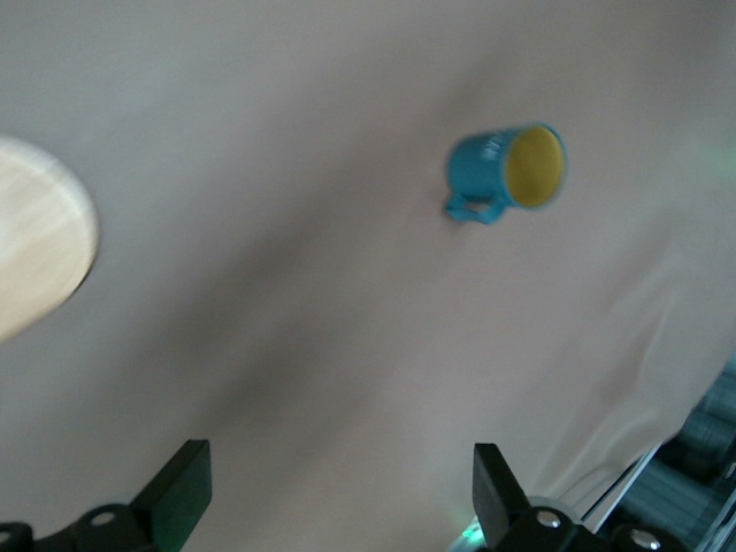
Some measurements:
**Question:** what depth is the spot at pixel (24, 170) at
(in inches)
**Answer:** Approximately 12.6 inches.

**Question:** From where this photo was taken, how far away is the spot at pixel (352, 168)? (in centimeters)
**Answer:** It's about 43.5 centimeters away.

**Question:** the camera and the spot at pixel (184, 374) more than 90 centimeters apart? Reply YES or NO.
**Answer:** NO

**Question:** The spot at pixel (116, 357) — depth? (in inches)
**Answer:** Somewhere near 14.9 inches.

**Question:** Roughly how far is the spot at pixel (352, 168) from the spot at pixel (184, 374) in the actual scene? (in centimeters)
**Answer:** 24.9 centimeters

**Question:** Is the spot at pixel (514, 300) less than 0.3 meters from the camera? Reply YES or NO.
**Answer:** NO

